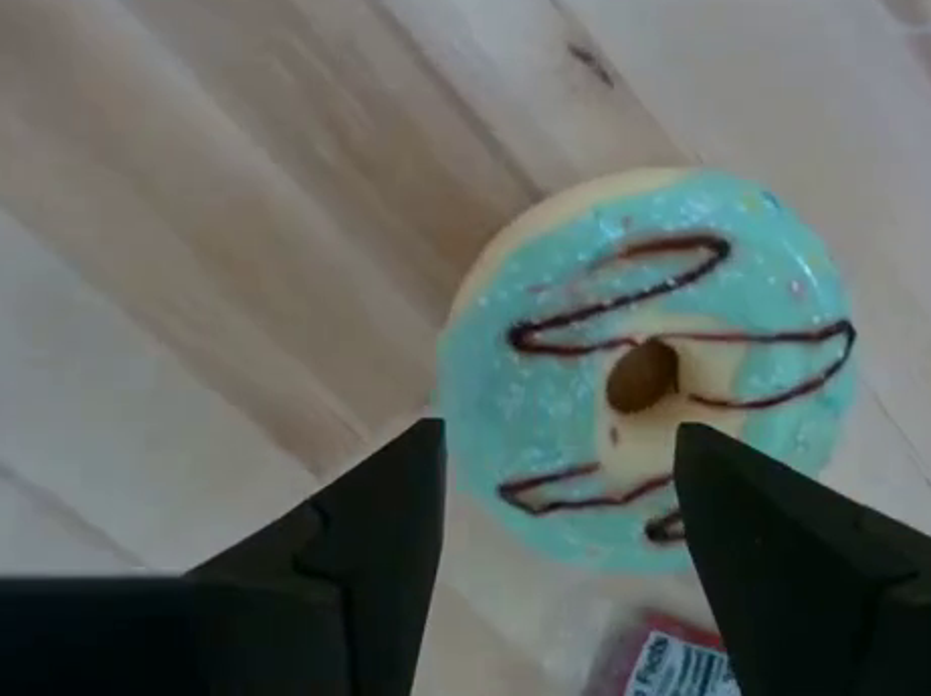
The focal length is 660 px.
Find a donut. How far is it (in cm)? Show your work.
Location: (651, 315)
Edges: (464, 485), (820, 240)
Apparent size = sqrt((820 - 464)**2 + (485 - 240)**2) = 432 px
Physical size ~ 7.9 cm
Distance from the camera = focal length * physical size / apparent size = 660 * 7.9 / 432 = 12.1 cm
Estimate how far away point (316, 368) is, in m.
0.141
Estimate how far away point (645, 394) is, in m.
0.136
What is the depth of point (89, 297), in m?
0.130
